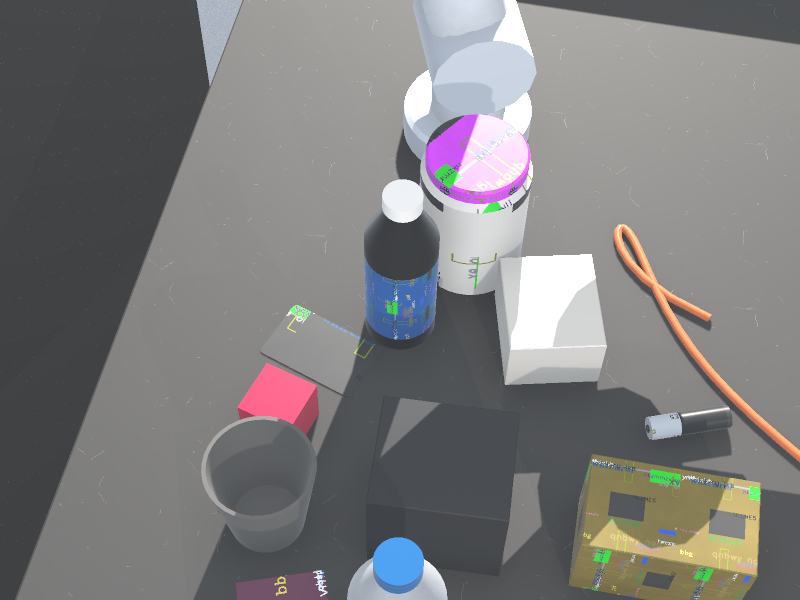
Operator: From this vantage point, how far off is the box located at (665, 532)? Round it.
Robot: Somewhere near 0.92 m.
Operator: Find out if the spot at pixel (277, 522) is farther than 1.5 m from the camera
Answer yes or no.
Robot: No
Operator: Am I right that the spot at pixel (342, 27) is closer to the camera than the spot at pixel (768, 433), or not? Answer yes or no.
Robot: No
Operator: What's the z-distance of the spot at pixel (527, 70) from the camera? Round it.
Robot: It's about 1.09 m away.
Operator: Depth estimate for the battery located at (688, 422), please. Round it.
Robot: 1.03 m from the camera.
